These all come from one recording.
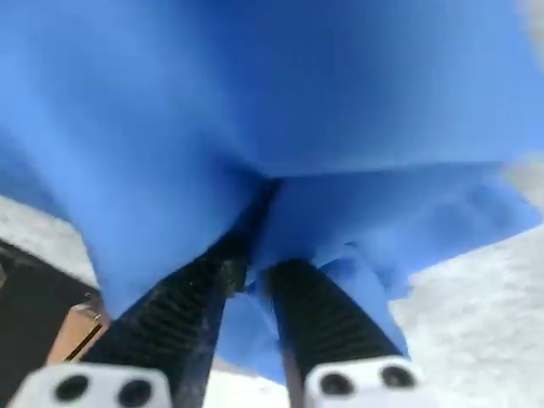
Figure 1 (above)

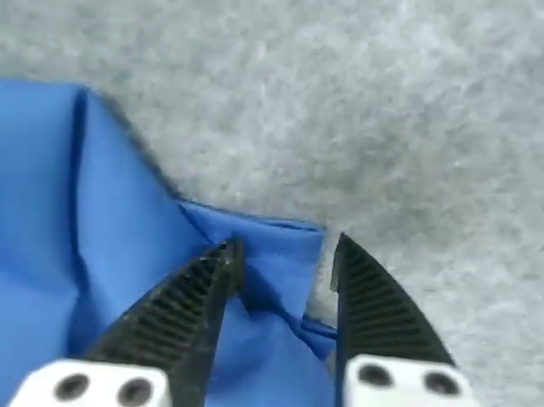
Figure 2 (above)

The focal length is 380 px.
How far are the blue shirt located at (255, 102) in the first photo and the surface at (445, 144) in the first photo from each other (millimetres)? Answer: The surface at (445, 144) in the first photo lies at a distance from the blue shirt located at (255, 102) in the first photo of about 51mm.
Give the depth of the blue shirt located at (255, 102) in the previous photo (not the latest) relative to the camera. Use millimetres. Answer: In camera coordinates, the blue shirt located at (255, 102) in the previous photo (not the latest) has a depth of 101mm.
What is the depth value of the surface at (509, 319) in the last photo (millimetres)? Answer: Looking through the camera, the surface at (509, 319) in the last photo is about 149mm away.
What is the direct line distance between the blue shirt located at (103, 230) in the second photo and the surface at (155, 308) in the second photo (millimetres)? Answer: From the blue shirt located at (103, 230) in the second photo to the surface at (155, 308) in the second photo it is 40mm.
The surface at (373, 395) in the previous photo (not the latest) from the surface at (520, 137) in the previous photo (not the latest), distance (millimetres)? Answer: In the real scene, the surface at (373, 395) in the previous photo (not the latest) and the surface at (520, 137) in the previous photo (not the latest) are separated by 74mm, point to point.
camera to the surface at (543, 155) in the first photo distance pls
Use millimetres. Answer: From where the picture was taken, the surface at (543, 155) in the first photo is about 104mm away.
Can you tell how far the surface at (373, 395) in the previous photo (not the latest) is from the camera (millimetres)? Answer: Along the camera's viewing axis, the surface at (373, 395) in the previous photo (not the latest) is 72mm out.
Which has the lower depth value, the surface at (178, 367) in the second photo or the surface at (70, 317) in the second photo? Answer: Of the surface at (178, 367) in the second photo and the surface at (70, 317) in the second photo, the camera is closer to the surface at (178, 367) in the second photo.
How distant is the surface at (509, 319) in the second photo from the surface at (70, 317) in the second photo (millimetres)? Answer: distance from the surface at (70, 317) in the second photo to the surface at (509, 319) in the second photo is roughly 161mm
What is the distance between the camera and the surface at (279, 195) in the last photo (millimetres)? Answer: The surface at (279, 195) in the last photo has a depth from the camera of 120mm.
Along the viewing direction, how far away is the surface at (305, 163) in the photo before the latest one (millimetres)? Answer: Looking through the camera, the surface at (305, 163) in the photo before the latest one is about 111mm away.
